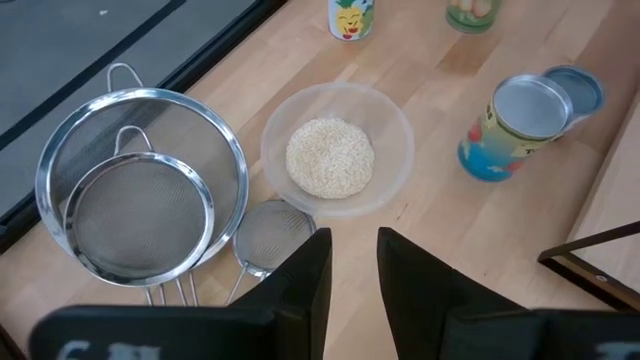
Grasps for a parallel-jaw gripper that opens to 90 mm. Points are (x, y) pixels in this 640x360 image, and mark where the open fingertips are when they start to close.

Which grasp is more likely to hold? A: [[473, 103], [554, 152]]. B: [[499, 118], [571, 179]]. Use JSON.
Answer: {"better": "A", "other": "finger_hits_object"}

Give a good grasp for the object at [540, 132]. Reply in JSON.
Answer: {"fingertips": [[477, 96], [556, 153]]}

